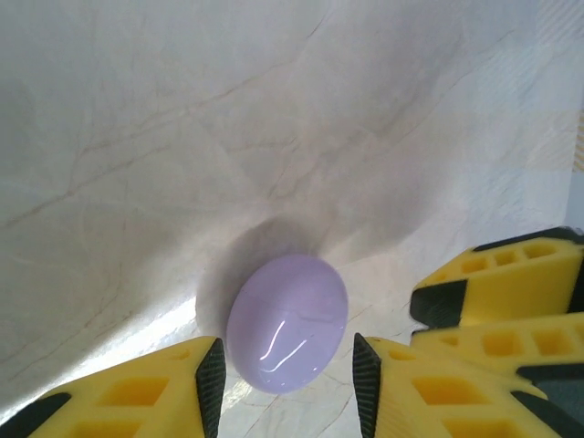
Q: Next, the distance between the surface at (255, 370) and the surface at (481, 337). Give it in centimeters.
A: It comes to 7.0 centimeters.
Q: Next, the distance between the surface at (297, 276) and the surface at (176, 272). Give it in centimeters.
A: It comes to 3.8 centimeters.
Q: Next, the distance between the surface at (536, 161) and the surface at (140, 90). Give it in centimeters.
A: It comes to 36.9 centimeters.
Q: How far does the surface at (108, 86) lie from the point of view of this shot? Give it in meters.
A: About 0.085 meters.
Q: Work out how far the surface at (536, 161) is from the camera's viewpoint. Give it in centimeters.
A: Looks like 33.7 centimeters.
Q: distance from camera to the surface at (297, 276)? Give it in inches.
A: About 4.6 inches.
